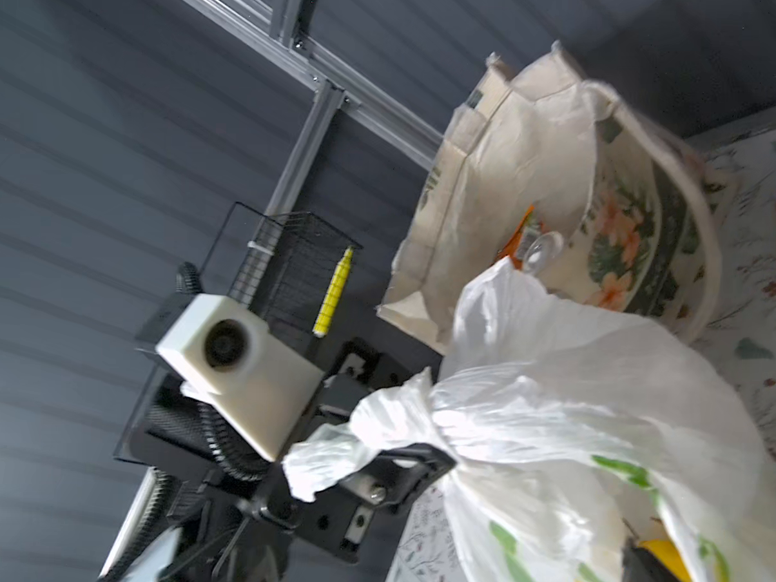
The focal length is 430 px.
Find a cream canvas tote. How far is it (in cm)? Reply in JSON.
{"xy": [524, 169], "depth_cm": 49.2}
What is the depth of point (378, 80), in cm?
68.9
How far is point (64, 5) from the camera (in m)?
0.55
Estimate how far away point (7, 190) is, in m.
0.53
